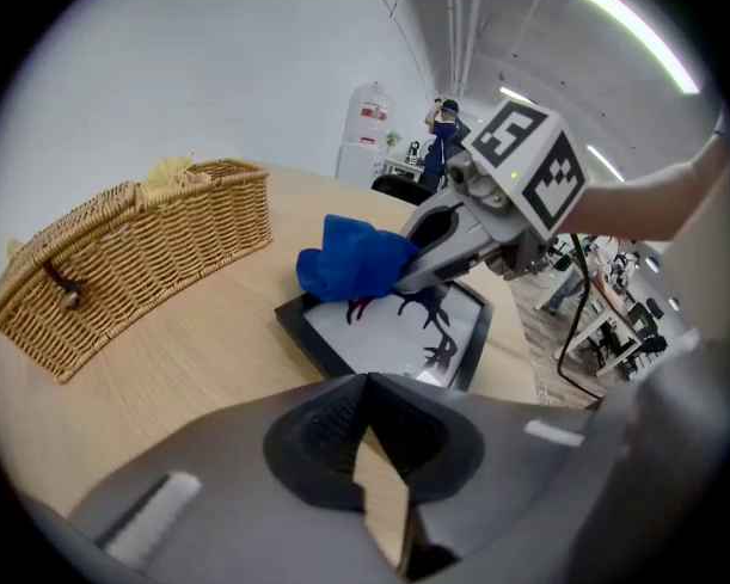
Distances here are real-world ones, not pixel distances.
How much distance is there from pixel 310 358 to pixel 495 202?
176 millimetres

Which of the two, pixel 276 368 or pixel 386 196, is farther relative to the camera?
pixel 386 196

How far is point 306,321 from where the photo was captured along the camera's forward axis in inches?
5.28

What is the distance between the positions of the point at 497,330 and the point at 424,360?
126 millimetres

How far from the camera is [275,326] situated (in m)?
0.137

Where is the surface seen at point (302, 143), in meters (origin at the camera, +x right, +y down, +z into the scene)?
(-0.359, -0.868, 0.839)

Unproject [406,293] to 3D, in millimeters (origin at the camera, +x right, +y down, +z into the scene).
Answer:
(44, 1, 188)

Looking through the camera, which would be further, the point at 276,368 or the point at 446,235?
the point at 446,235

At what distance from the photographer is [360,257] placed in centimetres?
13.9

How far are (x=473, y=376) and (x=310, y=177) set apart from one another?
1.963 feet

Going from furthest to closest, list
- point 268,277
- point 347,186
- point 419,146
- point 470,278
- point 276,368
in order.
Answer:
point 419,146
point 347,186
point 470,278
point 268,277
point 276,368

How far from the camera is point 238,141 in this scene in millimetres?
515

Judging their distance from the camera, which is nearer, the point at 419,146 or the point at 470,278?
the point at 470,278

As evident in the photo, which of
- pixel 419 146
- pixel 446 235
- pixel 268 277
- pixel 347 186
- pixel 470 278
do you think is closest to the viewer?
pixel 446 235

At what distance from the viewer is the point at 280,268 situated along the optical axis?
7.27 inches

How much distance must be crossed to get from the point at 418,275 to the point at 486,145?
4.74 inches

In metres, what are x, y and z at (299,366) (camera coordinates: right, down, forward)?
(-0.047, 0.054, 0.120)

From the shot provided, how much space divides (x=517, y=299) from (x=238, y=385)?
8.052 ft

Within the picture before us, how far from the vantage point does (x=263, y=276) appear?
0.558ft

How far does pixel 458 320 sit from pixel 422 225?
10.8 cm

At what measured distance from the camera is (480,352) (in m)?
0.152

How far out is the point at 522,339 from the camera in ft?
0.626

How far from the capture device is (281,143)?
2.345ft
